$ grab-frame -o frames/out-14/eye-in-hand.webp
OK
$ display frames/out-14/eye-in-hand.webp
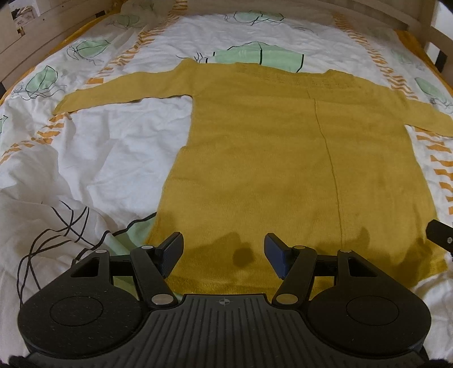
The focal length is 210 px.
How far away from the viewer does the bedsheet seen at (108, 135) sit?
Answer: Approximately 32 centimeters.
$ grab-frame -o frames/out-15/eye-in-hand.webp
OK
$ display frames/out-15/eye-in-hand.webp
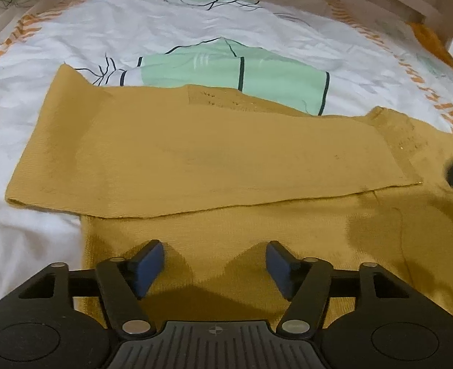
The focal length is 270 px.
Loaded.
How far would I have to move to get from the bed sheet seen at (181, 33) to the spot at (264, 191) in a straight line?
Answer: Approximately 33 centimeters.
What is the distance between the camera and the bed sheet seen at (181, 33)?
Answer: Approximately 38 centimeters.
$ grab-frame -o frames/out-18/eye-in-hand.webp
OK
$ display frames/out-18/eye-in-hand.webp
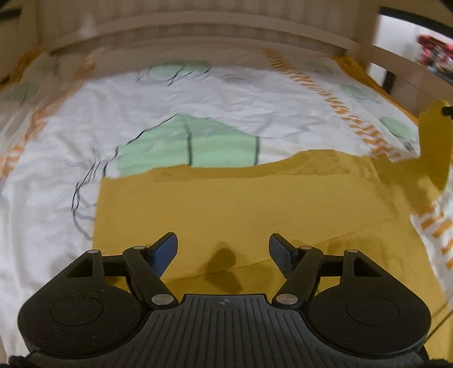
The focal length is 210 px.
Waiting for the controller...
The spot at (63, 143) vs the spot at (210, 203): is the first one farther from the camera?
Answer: Yes.
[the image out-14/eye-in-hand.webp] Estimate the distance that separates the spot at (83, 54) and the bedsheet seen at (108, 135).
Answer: Approximately 53 centimeters.
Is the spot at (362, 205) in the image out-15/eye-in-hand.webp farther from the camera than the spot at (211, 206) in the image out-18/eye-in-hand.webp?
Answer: No.
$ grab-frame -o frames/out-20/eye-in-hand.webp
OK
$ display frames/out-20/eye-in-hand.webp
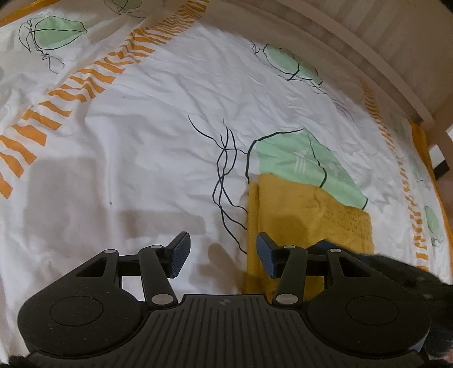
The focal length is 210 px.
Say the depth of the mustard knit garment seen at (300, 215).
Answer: Approximately 25 centimeters.
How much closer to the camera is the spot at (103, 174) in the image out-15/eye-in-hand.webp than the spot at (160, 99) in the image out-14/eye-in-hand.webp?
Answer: 19 centimeters.
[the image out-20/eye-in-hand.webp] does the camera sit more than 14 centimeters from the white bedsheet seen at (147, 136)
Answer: Yes.
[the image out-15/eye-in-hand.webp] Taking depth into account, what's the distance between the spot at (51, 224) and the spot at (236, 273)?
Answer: Approximately 11 centimeters.
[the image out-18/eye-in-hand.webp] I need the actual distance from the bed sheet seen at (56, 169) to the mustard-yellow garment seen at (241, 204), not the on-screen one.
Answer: Approximately 30 centimeters.
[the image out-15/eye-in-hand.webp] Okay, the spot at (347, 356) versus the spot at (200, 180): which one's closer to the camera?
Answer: The spot at (347, 356).
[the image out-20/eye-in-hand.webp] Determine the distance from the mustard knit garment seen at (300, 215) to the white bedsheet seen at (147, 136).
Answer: Approximately 22 centimeters.
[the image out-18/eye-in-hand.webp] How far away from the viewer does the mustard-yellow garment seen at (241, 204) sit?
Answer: Approximately 24 centimeters.
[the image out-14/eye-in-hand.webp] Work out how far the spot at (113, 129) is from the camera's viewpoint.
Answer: Approximately 32 centimeters.
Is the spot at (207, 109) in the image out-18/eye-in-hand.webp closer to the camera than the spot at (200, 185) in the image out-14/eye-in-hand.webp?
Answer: No.
